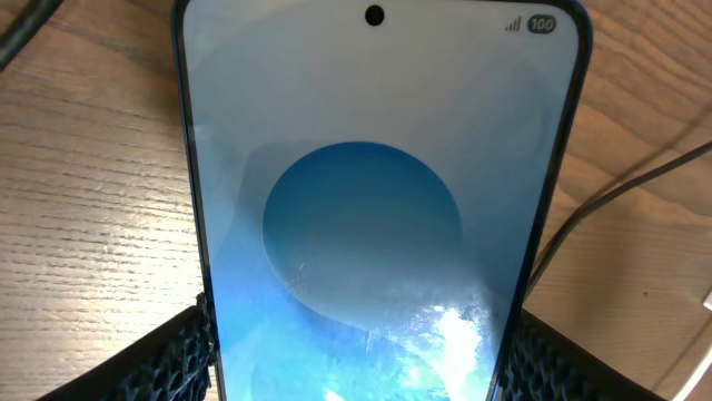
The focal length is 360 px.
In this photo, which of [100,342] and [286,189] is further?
[100,342]

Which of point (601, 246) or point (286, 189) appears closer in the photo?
point (286, 189)

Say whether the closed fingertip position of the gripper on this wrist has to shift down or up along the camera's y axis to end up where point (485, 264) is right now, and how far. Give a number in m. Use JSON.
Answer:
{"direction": "up", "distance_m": 0.019}

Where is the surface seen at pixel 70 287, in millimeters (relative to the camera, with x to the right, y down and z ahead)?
(-106, 32, 132)

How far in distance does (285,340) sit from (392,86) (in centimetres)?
6.5

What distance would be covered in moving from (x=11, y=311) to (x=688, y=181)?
357 mm

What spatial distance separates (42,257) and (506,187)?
0.496ft

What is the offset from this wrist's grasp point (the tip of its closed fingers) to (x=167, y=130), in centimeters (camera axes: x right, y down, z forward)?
(-6.4, -5.7, 2.7)

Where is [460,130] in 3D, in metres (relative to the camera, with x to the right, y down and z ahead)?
(0.020, -0.014, 0.070)

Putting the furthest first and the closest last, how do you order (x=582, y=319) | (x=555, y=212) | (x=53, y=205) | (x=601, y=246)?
(x=582, y=319), (x=601, y=246), (x=555, y=212), (x=53, y=205)

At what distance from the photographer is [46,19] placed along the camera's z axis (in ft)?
0.33

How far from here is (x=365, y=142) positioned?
0.239 ft

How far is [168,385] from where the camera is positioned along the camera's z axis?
0.08 meters

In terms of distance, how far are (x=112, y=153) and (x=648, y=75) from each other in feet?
0.80

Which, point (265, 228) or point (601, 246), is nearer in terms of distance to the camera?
point (265, 228)

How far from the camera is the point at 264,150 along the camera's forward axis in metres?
0.07

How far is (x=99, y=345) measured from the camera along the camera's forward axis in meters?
0.14

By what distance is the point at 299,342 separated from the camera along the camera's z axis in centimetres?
9.0

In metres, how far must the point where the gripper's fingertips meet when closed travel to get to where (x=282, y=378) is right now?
0.02

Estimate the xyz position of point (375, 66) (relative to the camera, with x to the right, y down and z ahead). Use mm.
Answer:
(3, -25, 67)

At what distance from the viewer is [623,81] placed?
0.18 meters

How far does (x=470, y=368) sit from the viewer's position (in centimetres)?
8.9

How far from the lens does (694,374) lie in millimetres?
360

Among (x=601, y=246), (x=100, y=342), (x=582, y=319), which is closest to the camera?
(x=100, y=342)

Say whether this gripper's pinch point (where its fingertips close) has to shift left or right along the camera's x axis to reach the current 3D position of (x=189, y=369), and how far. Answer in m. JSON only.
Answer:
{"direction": "left", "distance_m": 0.040}

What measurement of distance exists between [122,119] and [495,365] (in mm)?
132

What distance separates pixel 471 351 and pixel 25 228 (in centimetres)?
14.5
